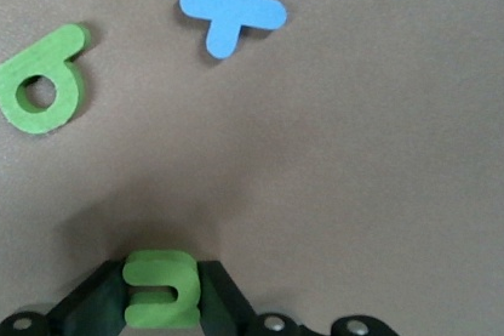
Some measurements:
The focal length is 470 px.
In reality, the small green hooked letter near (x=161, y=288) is 2.2 cm wide.
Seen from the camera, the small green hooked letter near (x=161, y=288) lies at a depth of 15.1 cm.
